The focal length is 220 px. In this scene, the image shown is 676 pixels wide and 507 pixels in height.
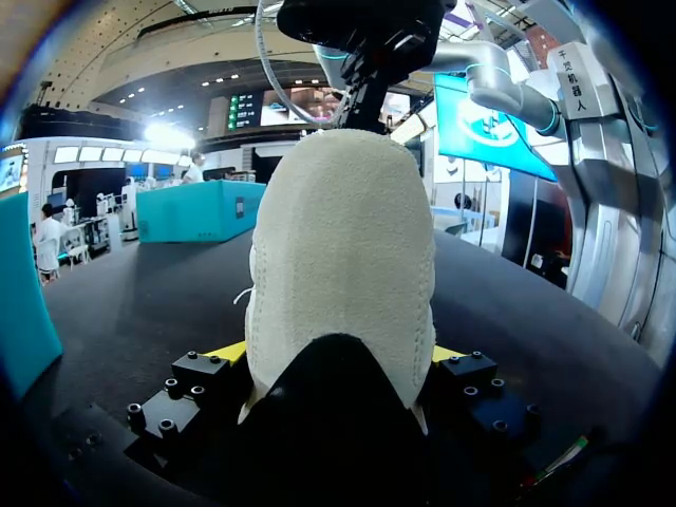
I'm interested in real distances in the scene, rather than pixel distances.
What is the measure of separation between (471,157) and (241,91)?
596.7 cm

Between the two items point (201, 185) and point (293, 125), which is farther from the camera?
point (293, 125)

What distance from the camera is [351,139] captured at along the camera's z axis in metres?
0.074

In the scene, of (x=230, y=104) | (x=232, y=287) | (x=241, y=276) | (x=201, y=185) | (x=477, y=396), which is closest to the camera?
(x=477, y=396)

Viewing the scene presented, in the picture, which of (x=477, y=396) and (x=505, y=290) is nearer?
(x=477, y=396)

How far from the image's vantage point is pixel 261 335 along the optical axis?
0.076 m

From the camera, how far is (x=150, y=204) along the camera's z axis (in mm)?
412

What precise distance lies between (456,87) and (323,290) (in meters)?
1.739

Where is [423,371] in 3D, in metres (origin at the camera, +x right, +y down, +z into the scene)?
(0.034, 0.043, 0.074)

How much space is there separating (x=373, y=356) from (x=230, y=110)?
653.1 centimetres

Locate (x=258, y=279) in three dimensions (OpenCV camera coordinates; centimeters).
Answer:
(-2.8, 0.8, 7.8)

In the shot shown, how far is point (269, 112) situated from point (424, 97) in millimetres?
3901

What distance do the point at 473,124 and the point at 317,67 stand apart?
16.148ft

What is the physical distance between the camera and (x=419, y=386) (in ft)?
0.238

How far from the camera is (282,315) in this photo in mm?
73

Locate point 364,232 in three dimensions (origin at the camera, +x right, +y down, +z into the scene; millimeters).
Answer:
(9, -8, 72)

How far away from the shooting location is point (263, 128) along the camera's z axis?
4.700 metres

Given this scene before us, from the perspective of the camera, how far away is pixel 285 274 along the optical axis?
7.4 cm

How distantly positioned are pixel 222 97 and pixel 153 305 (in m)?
6.658

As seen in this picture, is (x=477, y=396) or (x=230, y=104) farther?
(x=230, y=104)

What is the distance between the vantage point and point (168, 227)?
43.4 centimetres

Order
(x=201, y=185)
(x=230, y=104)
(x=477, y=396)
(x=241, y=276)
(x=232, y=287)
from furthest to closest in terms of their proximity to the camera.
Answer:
1. (x=230, y=104)
2. (x=201, y=185)
3. (x=241, y=276)
4. (x=232, y=287)
5. (x=477, y=396)

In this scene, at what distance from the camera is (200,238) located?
446 mm
